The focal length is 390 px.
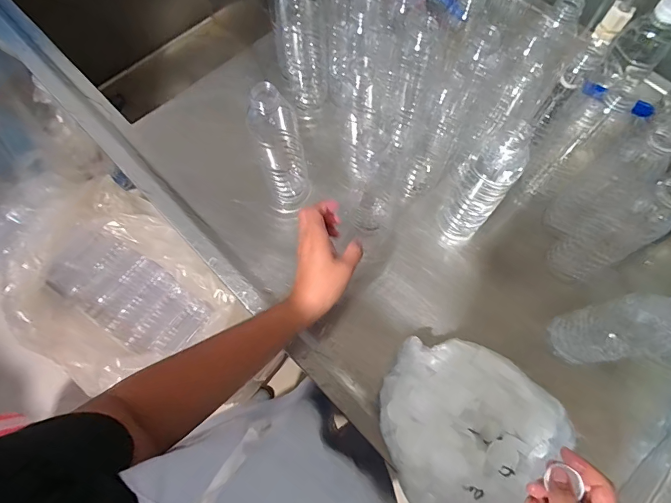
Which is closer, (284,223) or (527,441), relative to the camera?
(527,441)

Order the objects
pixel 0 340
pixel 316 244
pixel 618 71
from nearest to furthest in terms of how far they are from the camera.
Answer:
pixel 316 244 → pixel 618 71 → pixel 0 340

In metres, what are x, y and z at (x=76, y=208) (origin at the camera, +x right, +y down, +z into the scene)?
(-0.579, -0.097, 0.897)

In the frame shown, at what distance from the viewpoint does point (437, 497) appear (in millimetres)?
391

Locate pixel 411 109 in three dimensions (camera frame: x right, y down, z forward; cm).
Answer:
(11.2, -20.9, 57.0)

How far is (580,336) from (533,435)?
0.405 ft

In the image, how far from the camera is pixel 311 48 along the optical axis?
0.588 meters

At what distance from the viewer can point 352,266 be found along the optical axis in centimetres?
44.2

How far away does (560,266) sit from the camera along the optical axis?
52.7 centimetres

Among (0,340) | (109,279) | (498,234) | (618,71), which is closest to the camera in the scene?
(618,71)

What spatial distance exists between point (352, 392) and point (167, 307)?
2.077ft

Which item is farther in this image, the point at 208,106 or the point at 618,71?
the point at 208,106

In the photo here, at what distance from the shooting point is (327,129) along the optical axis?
2.121 feet

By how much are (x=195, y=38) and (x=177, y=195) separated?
0.796 metres

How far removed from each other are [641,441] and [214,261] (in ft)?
1.941

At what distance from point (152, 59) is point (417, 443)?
1.185m

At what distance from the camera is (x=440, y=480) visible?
1.271 ft

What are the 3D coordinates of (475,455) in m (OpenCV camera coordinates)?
(0.154, 0.224, 0.424)

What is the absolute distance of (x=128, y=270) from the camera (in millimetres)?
1021

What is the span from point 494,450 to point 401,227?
314 millimetres

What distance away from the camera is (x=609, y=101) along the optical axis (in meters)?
0.508

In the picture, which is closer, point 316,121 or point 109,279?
point 316,121

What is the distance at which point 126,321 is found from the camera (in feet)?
3.089
